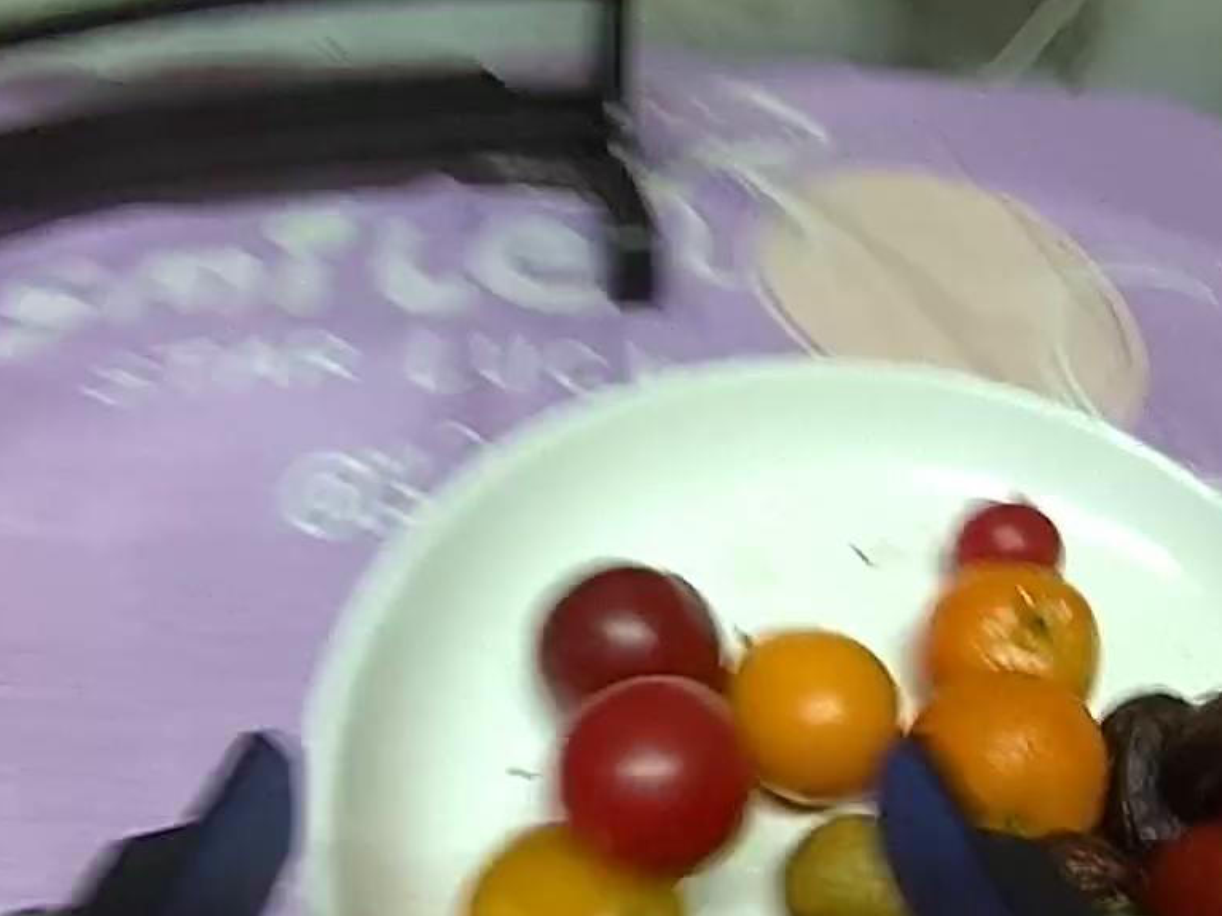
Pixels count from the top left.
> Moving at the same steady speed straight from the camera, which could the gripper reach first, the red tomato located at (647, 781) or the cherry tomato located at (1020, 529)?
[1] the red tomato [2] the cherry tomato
1
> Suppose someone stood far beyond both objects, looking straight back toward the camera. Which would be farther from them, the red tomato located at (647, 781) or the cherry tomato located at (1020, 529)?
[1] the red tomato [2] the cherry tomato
1
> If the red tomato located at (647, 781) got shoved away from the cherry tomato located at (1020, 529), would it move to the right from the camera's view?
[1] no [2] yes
1
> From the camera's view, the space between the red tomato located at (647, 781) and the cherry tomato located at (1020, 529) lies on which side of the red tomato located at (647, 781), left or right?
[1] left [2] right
2
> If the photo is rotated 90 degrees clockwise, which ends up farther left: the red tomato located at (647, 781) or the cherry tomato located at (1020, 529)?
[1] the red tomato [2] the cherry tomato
1
